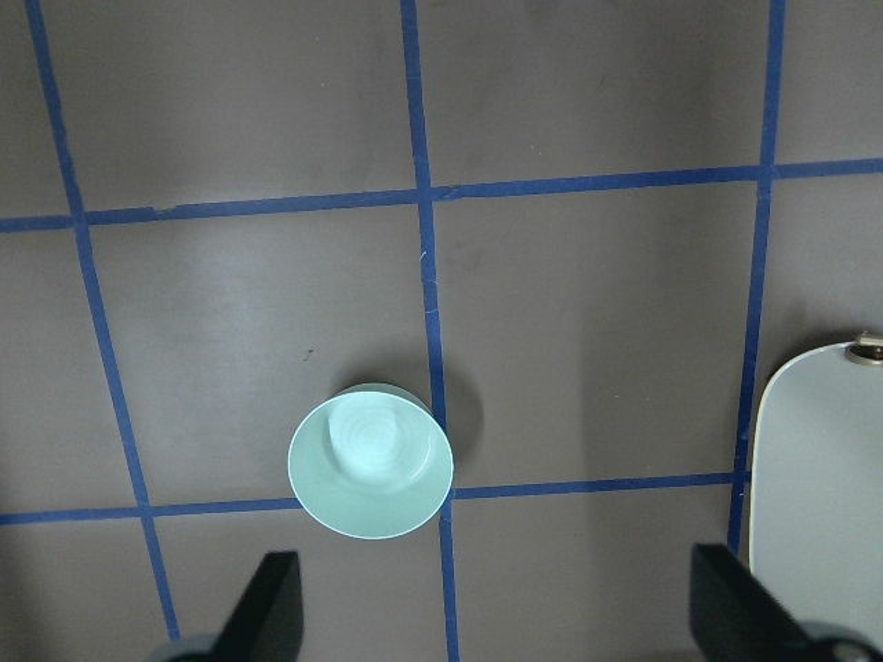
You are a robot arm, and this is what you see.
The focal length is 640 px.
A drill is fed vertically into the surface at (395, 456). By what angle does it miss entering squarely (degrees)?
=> 2
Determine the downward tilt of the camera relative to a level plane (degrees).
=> 73
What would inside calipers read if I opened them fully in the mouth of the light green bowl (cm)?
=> 11.1
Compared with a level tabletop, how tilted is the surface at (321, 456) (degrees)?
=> 61
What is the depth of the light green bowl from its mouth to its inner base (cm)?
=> 4.1
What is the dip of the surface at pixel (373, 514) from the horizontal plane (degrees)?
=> 72
